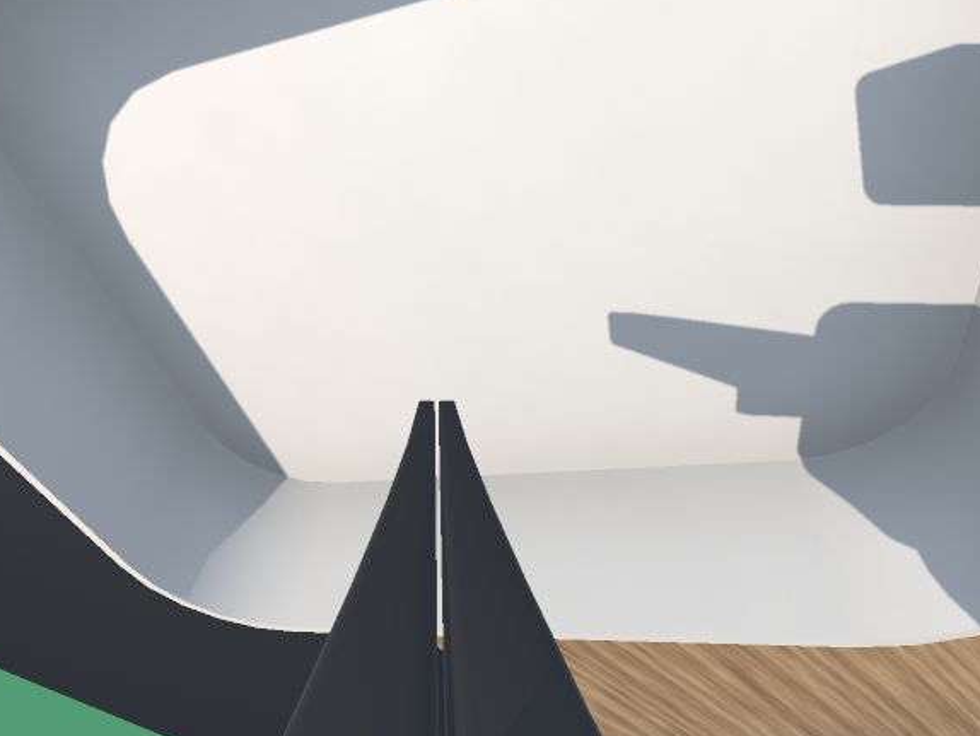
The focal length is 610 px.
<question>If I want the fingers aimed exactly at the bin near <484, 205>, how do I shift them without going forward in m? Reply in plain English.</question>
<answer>0.014 m to the right and 0.029 m up.</answer>
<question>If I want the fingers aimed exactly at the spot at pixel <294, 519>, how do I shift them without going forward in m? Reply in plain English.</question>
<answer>0.060 m to the left and 0.117 m down.</answer>
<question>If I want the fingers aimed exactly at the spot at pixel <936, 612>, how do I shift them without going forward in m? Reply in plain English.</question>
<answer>0.140 m to the right and 0.077 m down.</answer>
